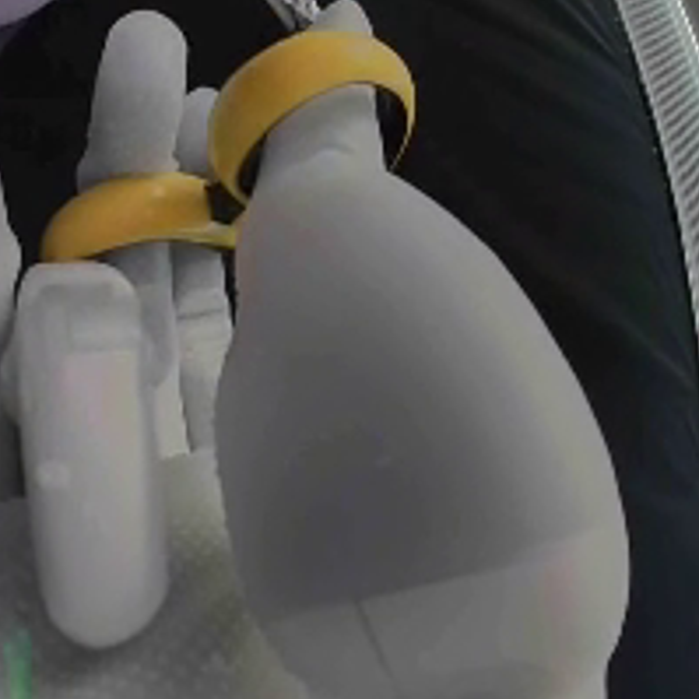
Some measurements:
the surface at (669,138) camera range: 132.4cm.
est. distance the surface at (616,145) to the surface at (651,493): 78.0cm.
the surface at (605,367) vs the surface at (616,145) closest: The surface at (605,367).
the surface at (497,26) distance to camera: 109.3cm.
the surface at (605,367)–the surface at (497,26) distance: 73.9cm.
the surface at (626,648) camera distance: 102.0cm.
